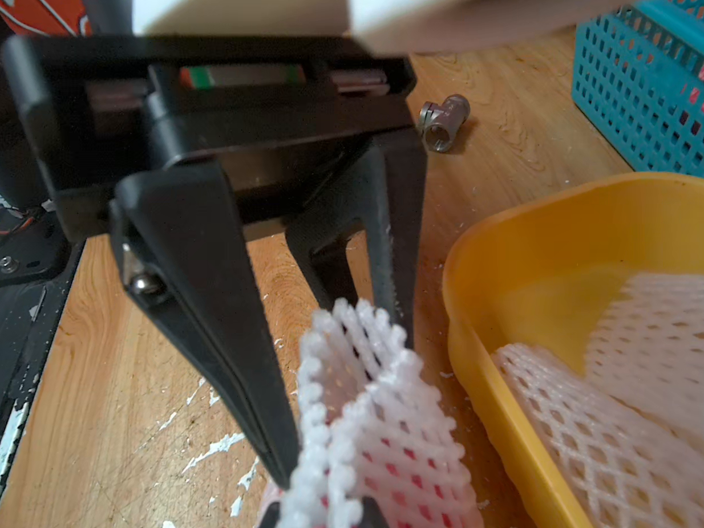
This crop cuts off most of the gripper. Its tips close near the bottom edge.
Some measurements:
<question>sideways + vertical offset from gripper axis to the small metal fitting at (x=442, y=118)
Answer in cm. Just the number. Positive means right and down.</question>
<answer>[+10, -7]</answer>
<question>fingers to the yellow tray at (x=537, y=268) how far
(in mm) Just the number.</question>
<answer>204</answer>
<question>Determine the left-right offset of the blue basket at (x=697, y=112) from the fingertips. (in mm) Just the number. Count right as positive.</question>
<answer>+217</answer>
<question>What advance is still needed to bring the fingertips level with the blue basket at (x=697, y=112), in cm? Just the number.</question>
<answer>19</answer>
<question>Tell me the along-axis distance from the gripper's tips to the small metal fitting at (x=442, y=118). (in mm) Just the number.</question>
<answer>297</answer>
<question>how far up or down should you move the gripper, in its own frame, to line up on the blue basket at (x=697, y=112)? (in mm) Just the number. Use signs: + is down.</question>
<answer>-80</answer>
